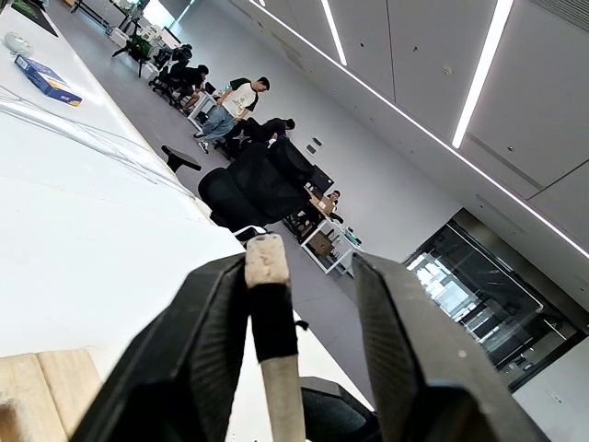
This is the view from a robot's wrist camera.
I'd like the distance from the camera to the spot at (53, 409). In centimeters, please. 18.4 centimeters
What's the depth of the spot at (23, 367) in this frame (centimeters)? 18.7 centimeters
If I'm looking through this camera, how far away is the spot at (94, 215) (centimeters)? 39.7 centimeters
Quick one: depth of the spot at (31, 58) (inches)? 24.7 inches
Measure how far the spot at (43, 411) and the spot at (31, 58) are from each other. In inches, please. 32.7 inches
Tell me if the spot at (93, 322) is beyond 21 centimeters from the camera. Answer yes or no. yes
